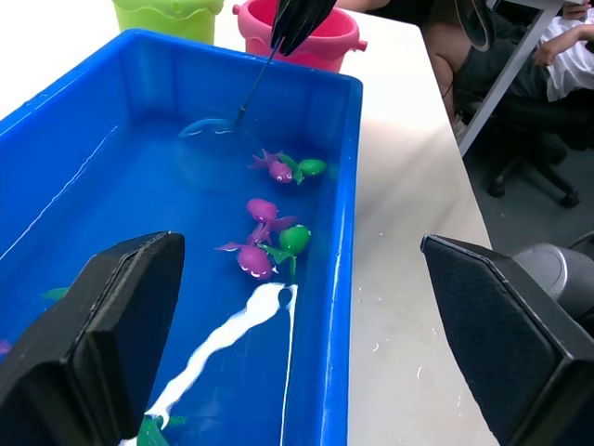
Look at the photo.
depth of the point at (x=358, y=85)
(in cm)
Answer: about 28.7 centimeters
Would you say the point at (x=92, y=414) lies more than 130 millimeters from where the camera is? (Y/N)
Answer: N
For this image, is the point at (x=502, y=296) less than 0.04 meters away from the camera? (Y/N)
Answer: N
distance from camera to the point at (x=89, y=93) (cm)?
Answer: about 23.8 centimeters
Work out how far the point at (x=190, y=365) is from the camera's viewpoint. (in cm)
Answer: about 18.6 centimeters
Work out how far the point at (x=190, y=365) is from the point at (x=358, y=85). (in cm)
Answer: about 23.2 centimeters
